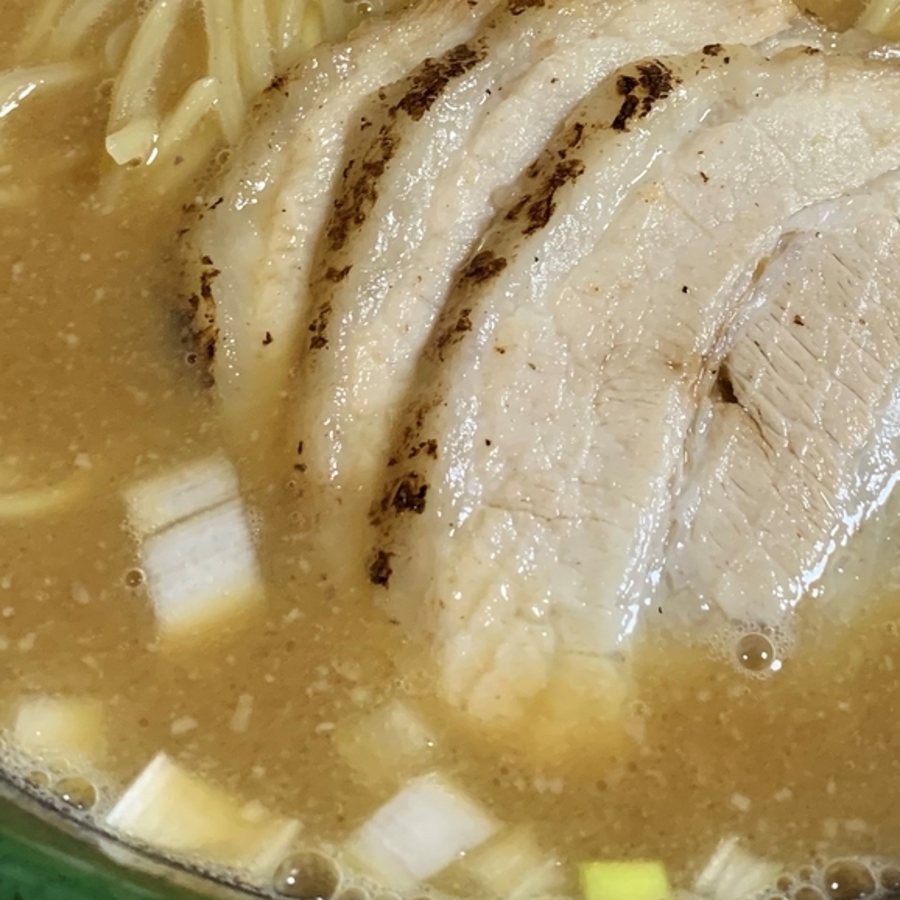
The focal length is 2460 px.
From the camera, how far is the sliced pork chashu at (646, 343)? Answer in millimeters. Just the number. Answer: 240
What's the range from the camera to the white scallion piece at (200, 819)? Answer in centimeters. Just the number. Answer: 23.1
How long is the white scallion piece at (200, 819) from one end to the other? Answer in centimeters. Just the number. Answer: 1.7
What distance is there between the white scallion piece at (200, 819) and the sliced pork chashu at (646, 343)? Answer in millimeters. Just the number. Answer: 62
